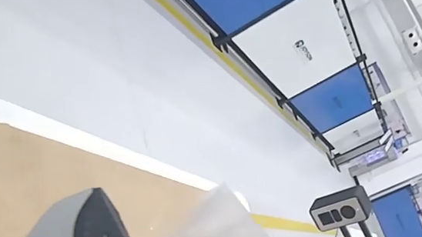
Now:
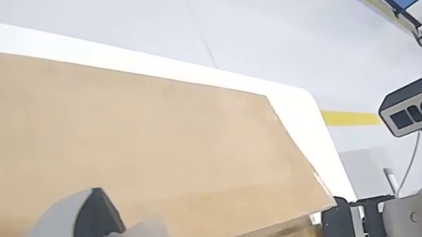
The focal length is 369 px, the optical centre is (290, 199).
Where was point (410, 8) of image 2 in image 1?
[326, 134]
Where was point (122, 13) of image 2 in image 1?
[71, 93]
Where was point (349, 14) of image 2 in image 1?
[275, 130]
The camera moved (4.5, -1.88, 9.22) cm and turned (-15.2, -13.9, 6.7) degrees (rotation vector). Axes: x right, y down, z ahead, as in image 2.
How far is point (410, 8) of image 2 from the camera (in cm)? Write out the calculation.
Same point in image 1: (326, 134)
Lens distortion: small
With the camera's turn undone = (326, 134) rotated by (15.2, 13.9, -6.7) degrees = (413, 8)
Disparity in x = 413 - 410 = 3 px, too small to triangulate
Depth ≈ 447.4 cm
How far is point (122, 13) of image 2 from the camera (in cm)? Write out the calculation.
Same point in image 1: (71, 93)
Lens distortion: too large to triangulate
Depth ≈ 124.2 cm
